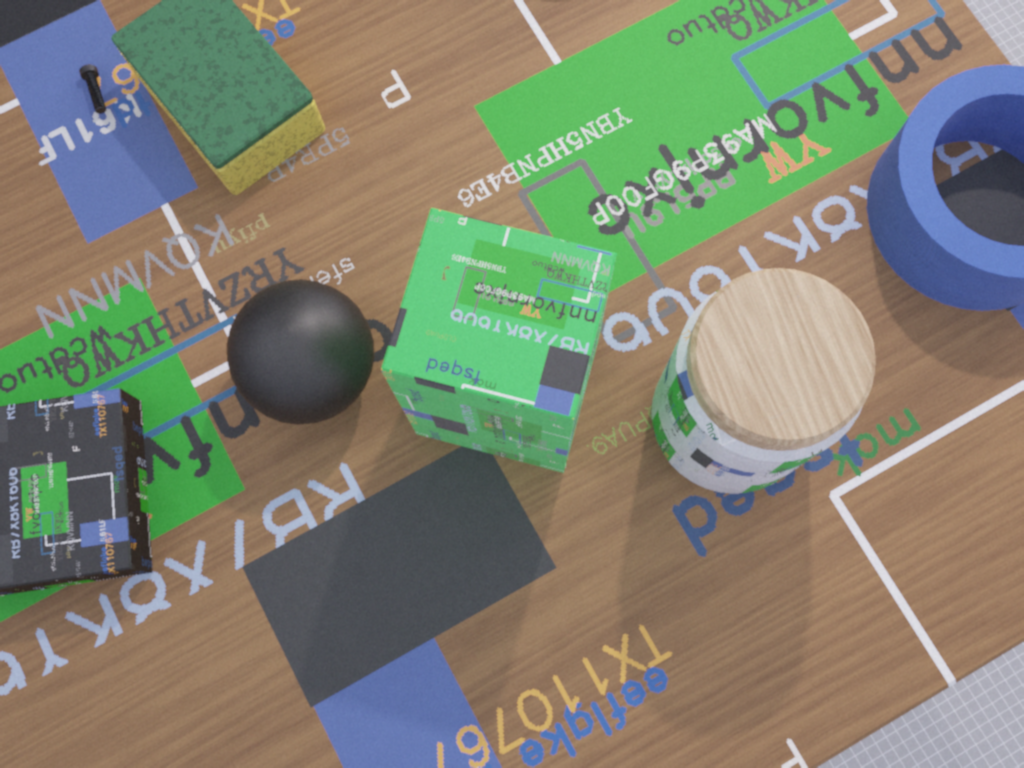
1. For this image, determine the depth of the point at x=519, y=367. Answer in centimeters.
38.6 centimetres
2. In terms of distance from the camera, does the jar at x=762, y=380 exceed the sponge at x=221, y=86? True or false?
false
3. What distance is the ball at x=300, y=352 from the camera at, in centimeters?
45.2 centimetres
